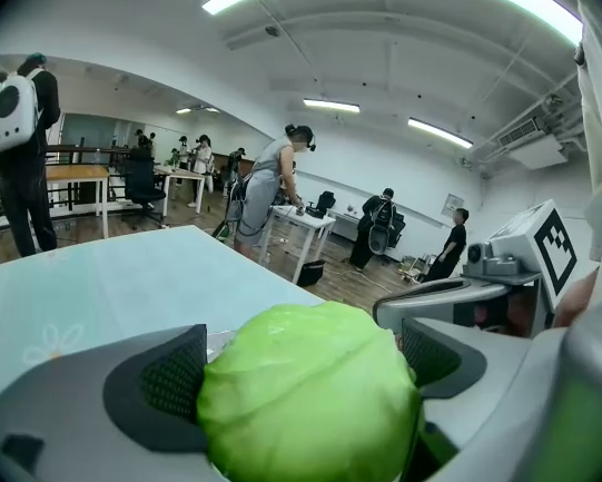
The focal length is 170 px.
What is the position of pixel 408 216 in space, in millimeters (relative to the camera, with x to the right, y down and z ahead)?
(2694, -626, 3759)

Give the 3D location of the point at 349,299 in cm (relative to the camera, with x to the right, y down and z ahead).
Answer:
(57.9, 69.9, 187.9)

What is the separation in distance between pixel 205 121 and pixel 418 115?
6.330 meters

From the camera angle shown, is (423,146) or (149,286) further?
(423,146)

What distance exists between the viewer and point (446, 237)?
3.433 metres

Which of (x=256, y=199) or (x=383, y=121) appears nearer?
(x=256, y=199)

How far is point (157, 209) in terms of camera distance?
7.416ft

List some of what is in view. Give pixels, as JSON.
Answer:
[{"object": "cabbage", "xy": [311, 404]}]

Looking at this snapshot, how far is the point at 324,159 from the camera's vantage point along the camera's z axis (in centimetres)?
434.4

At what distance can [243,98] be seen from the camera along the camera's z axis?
9.281ft

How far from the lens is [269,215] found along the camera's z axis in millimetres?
1719

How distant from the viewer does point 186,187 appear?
4292 mm

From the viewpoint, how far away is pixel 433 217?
3511 mm

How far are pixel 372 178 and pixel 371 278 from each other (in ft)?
8.695

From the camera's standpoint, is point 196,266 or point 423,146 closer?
point 196,266

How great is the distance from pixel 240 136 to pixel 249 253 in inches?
199.85

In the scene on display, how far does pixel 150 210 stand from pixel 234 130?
14.240 feet

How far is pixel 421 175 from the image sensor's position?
11.327 ft
